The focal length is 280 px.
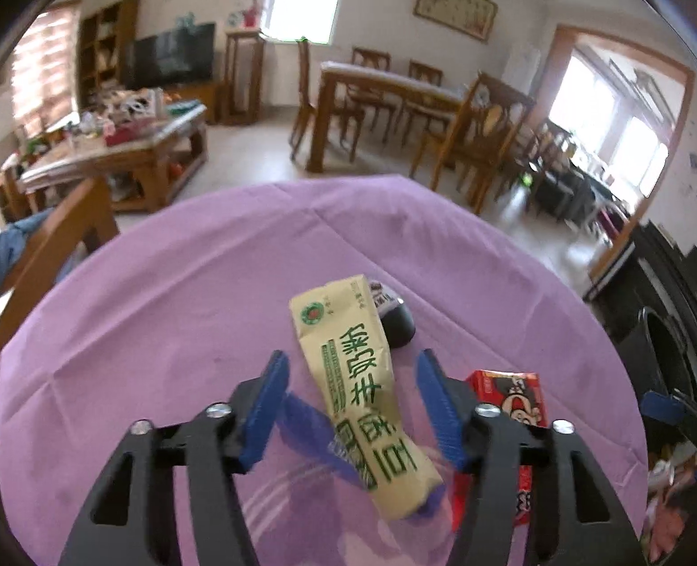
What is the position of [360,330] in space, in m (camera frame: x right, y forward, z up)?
(0.006, 0.136, -0.024)

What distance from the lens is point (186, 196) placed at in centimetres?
138.3

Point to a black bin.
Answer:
(661,349)

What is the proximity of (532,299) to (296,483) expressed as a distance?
24.5 cm

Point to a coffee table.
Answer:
(127, 148)

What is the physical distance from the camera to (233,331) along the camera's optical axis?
0.496ft

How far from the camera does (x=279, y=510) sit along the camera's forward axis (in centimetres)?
9.3

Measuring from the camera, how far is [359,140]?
2.349 meters

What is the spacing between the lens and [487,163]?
1532 millimetres

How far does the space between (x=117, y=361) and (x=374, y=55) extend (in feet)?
10.298

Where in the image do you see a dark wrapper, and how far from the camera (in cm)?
(395, 322), 16.1 cm

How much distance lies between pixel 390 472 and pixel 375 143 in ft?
8.788

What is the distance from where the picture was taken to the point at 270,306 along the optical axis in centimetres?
16.8

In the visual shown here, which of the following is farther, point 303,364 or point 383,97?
point 383,97

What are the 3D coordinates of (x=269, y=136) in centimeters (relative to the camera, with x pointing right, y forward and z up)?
(-70.3, 213.3, 129.8)

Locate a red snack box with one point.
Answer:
[509,403]

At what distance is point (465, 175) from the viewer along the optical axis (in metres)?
2.053

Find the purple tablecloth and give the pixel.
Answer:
(192, 305)

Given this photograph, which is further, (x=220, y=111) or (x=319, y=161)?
(x=220, y=111)

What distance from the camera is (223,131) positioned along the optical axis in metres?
2.145

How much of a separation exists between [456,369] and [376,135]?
289.9 cm

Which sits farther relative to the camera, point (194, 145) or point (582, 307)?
point (194, 145)
